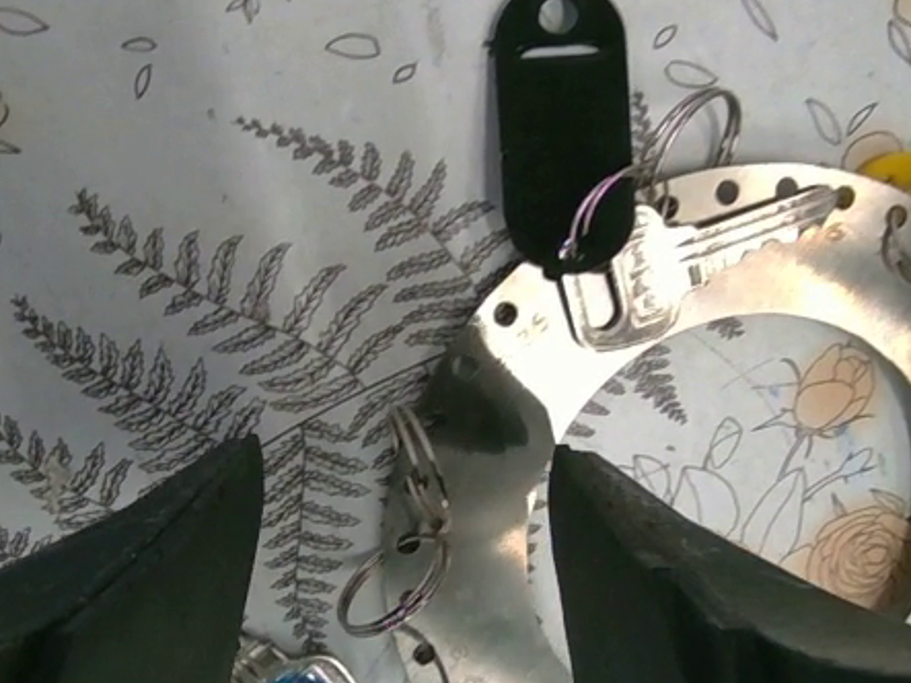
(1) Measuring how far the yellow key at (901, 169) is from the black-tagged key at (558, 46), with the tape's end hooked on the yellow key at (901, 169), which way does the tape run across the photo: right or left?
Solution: left
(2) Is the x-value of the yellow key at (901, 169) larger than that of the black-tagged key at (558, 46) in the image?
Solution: yes
